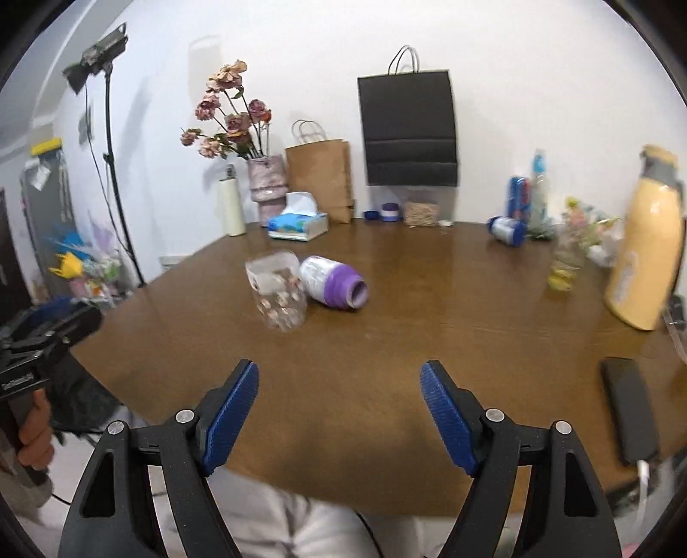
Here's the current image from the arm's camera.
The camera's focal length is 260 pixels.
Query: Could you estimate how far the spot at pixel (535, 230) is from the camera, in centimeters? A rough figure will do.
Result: Close to 60 centimeters.
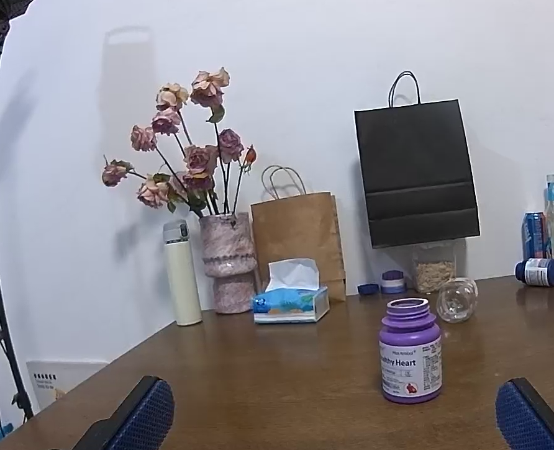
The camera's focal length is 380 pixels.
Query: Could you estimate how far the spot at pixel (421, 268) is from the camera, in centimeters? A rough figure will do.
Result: Close to 83 centimeters.
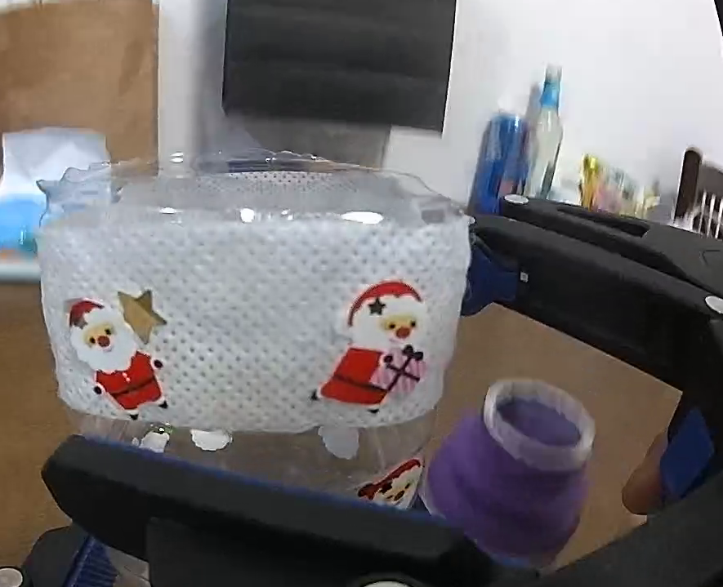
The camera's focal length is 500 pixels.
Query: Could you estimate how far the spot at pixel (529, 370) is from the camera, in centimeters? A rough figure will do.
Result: Close to 38 centimeters.
